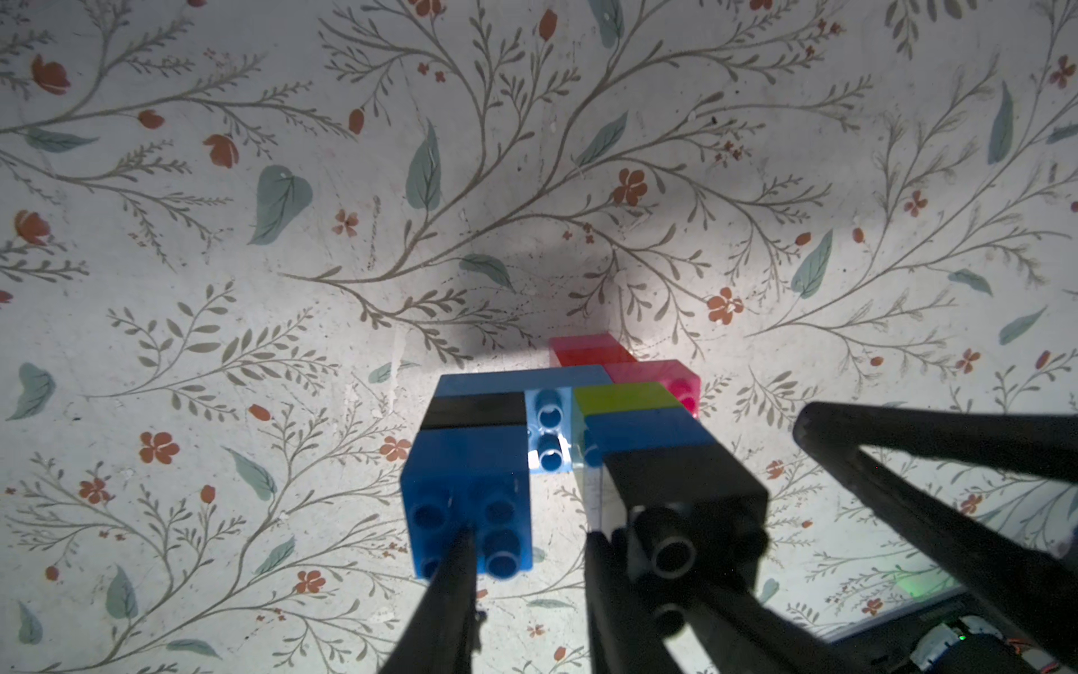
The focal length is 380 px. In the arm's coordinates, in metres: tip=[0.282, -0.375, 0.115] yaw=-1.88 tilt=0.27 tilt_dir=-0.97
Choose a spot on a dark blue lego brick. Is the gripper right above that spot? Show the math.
Dark blue lego brick: at (466, 467)
Spot straight below the gripper: (539, 551)
Offset right in the image ≈ -0.018 m
Offset up in the image ≈ 0.023 m
Image right, in the arm's axes = (cos(yaw), sin(yaw)) = (cos(-1.88), sin(-1.88)) = (-0.304, -0.953)
Image up, in the arm's axes = (-sin(yaw), cos(yaw)) = (0.953, -0.304)
Move = offset right * image right + offset up * image up = -0.018 * (-0.304, -0.953) + 0.023 * (0.953, -0.304) = (0.027, 0.010) m
New position = tip + move = (0.282, -0.375) + (0.027, 0.010) = (0.309, -0.365) m
Distance to move = sqrt(0.027^2 + 0.010^2) = 0.029 m
Lined up (within 0.02 m)? 0.029 >= 0.02, so no
